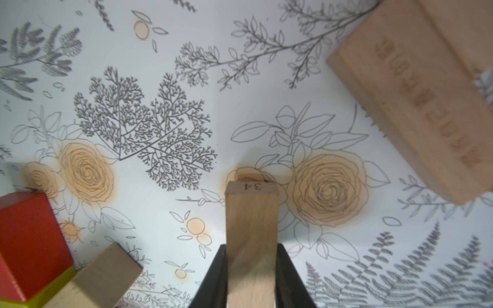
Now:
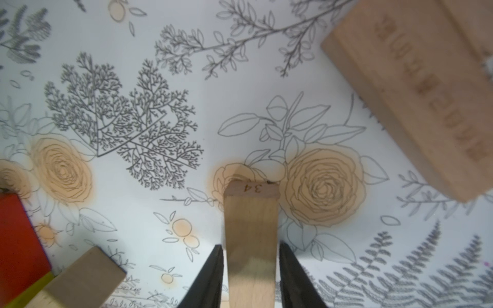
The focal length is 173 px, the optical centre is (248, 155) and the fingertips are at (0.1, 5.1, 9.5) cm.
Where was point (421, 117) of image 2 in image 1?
[418, 127]
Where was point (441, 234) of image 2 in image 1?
[440, 235]
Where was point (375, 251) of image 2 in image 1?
[378, 251]
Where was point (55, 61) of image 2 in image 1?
[85, 74]
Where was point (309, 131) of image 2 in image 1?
[315, 138]
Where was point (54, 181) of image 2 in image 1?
[79, 182]
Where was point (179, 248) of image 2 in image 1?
[193, 245]
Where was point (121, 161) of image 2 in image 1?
[141, 164]
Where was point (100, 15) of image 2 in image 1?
[126, 34]
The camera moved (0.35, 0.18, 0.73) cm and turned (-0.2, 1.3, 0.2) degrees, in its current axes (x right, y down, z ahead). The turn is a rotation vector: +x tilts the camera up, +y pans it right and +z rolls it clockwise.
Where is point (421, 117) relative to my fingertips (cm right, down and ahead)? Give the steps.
In image 1: (418, 127)
Lens distortion: small, but non-square pixels can throw off triangulation
Estimated depth ≈ 5.9 cm
Right of the camera = (x − centre x) × depth ÷ focal length = (421 − 248) × 5.9 ÷ 173 = 5.9 cm
Down from the camera = (y − centre y) × depth ÷ focal length = (117 − 155) × 5.9 ÷ 173 = -1.3 cm
Offset = (right, down, depth) − fingertips = (5.9, -1.3, 5.9) − (0.1, 5.1, 9.5) = (5.8, -6.4, -3.6) cm
If I closed now, would that point be between the fingertips? no
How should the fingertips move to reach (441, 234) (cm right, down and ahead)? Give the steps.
In image 1: (440, 235)
Lens distortion: small, but non-square pixels can throw off triangulation
Estimated depth ≈ 8.2 cm
Right of the camera ≈ 9.2 cm
Down from the camera ≈ 3.6 cm
Offset = (right, down, depth) − fingertips = (9.2, 3.6, 8.2) − (0.1, 5.1, 9.5) = (9.1, -1.5, -1.3) cm
If I closed now, would that point be between the fingertips? no
